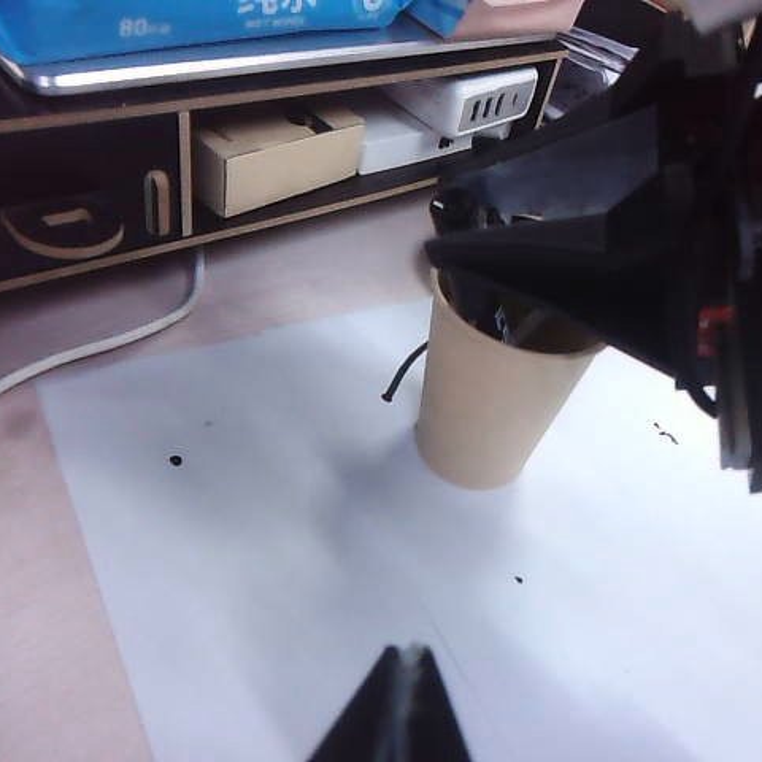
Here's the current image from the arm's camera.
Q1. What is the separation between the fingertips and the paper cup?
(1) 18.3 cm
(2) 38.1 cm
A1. (1) 18.3 cm

